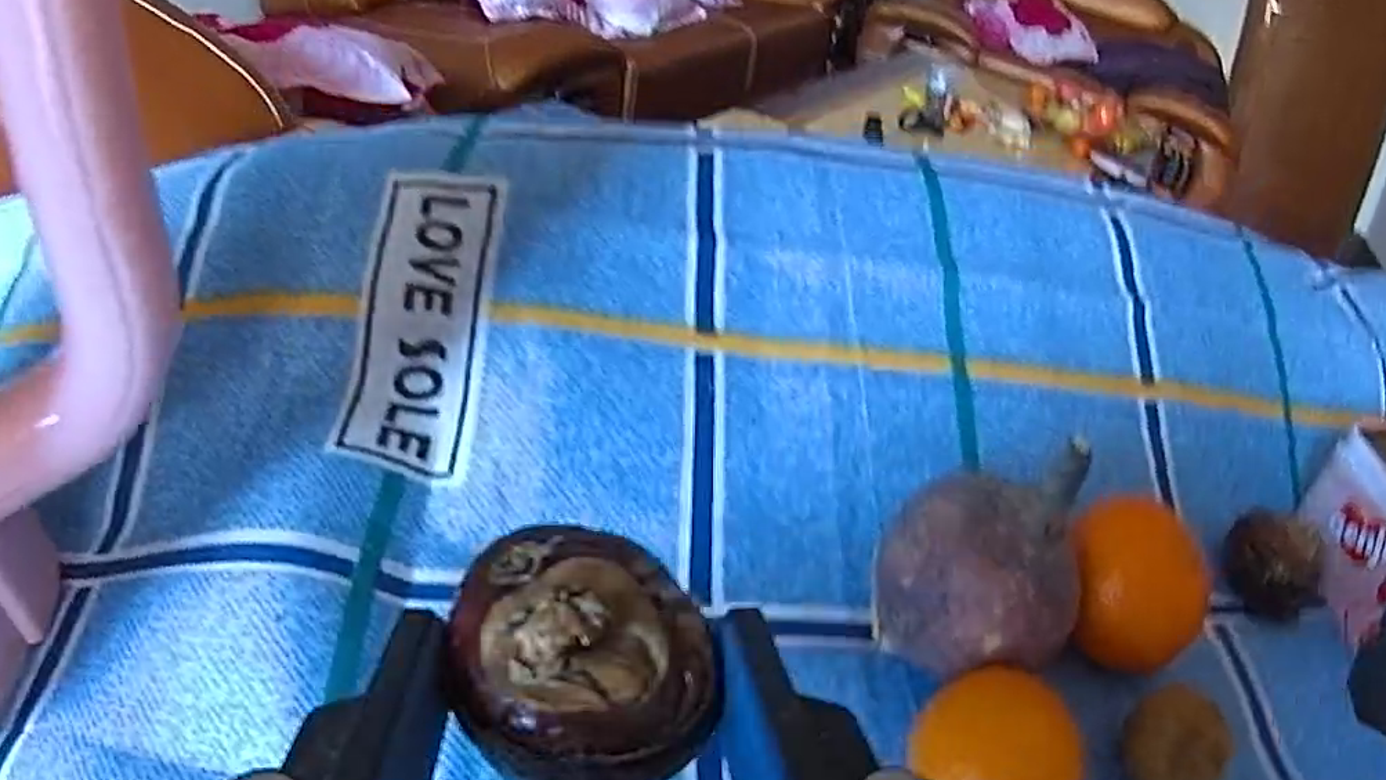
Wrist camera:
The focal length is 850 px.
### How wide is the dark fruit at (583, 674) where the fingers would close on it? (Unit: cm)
My estimate is 3.4 cm.

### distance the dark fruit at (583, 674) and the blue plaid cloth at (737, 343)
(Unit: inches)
5.8 in

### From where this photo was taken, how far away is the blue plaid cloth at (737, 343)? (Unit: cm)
Approximately 23.1 cm.

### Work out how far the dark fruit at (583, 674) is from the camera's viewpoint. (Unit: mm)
I'd estimate 102 mm.

